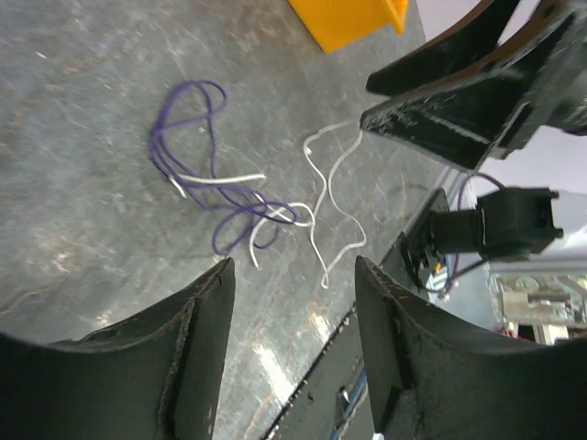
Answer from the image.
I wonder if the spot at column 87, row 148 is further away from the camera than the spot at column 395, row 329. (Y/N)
Y
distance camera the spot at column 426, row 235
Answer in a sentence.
The depth of the spot at column 426, row 235 is 48.8 centimeters.
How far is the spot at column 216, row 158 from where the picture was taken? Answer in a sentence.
From where the picture was taken, the spot at column 216, row 158 is about 23.4 centimeters away.
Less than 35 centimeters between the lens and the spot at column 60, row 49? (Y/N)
Y
